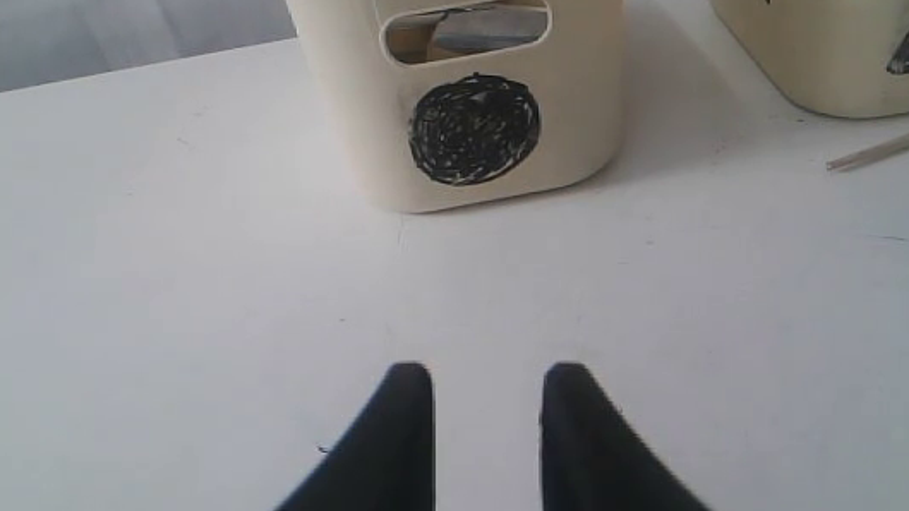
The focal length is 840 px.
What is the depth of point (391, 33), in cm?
41.6
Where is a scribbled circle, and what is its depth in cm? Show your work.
Location: (475, 124)
Opposite edges: (411, 151), (536, 109)
Apparent size = sqrt((536 - 411)**2 + (151 - 109)**2) = 132 px
Physical size ~ 6.9 cm
Depth = focal length * physical size / apparent size = 840 * 6.9 / 132 = 43.9 cm
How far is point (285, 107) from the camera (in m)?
0.618
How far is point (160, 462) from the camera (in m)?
0.350
